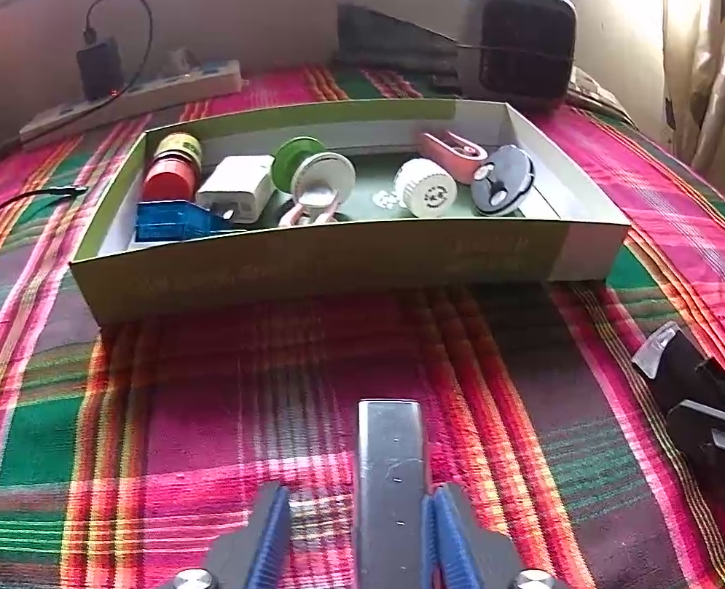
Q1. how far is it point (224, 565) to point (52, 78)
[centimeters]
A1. 62.5 cm

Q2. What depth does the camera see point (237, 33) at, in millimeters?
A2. 482 mm

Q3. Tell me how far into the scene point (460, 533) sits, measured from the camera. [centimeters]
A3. 8.5 cm

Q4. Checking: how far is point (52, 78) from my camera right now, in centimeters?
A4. 43.4 cm

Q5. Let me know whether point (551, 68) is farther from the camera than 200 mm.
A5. Yes

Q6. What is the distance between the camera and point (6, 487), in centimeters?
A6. 11.5 cm

